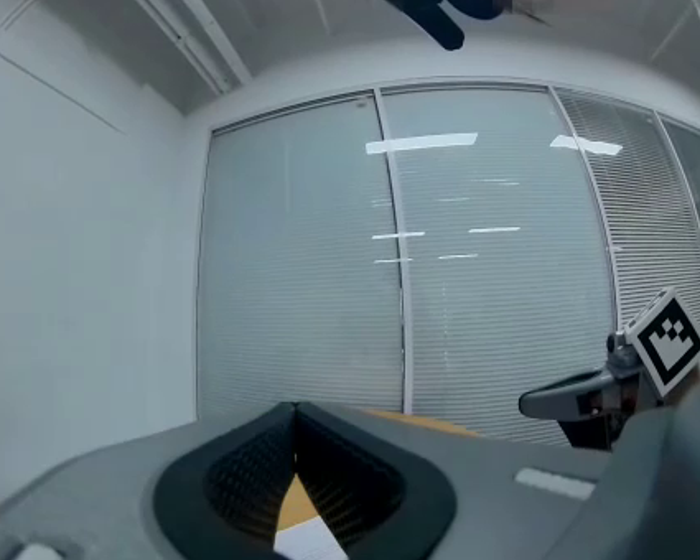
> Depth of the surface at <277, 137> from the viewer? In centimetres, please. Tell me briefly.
The camera sees the surface at <277, 137> at a depth of 132.6 cm.
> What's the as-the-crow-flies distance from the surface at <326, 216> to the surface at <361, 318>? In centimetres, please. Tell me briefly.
Measured point to point, the surface at <326, 216> and the surface at <361, 318> are 52.2 cm apart.
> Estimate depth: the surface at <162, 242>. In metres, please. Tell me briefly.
In this image, the depth of the surface at <162, 242> is roughly 1.231 m.
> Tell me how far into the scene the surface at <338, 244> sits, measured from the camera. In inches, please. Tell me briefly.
From where the picture was taken, the surface at <338, 244> is about 46.4 in away.
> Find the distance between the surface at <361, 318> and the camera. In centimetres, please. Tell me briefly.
The camera is separated from the surface at <361, 318> by 111.2 cm.
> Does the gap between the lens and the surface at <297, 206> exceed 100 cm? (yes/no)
yes
